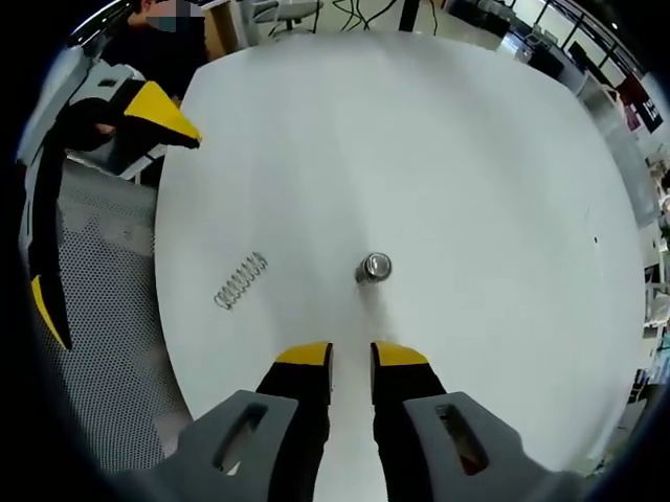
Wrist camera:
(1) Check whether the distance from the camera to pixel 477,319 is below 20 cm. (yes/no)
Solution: Yes.
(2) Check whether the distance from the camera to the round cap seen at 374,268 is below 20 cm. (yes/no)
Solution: Yes.
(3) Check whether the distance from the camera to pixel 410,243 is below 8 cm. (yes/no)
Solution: No.
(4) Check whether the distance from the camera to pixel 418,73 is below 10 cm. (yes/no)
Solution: No.
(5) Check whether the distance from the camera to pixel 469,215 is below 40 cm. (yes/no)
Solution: Yes.
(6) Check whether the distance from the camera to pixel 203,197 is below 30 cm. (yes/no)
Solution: Yes.
